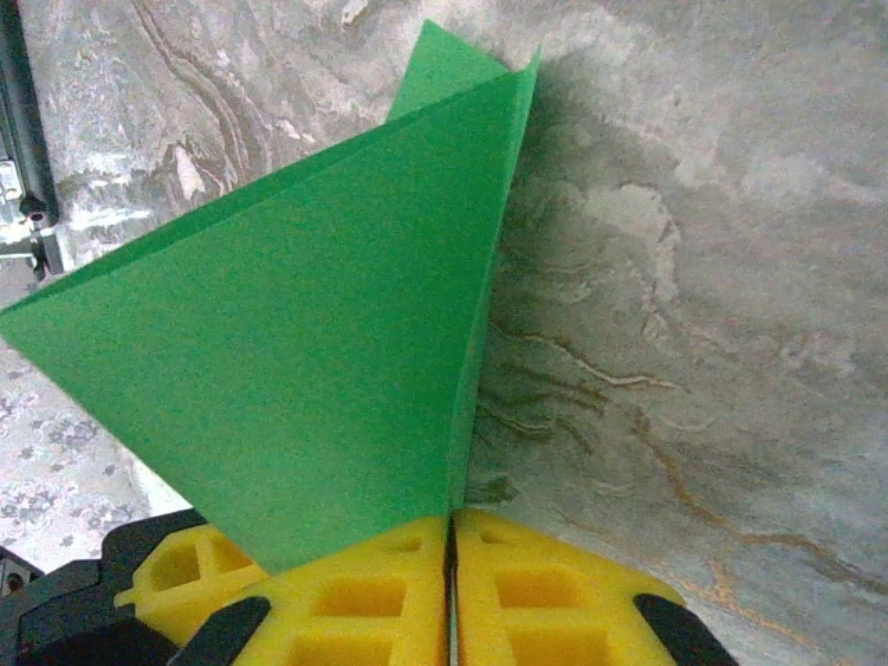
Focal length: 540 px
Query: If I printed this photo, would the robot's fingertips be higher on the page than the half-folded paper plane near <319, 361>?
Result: no
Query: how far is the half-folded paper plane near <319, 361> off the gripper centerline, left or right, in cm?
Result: left 2.0 cm
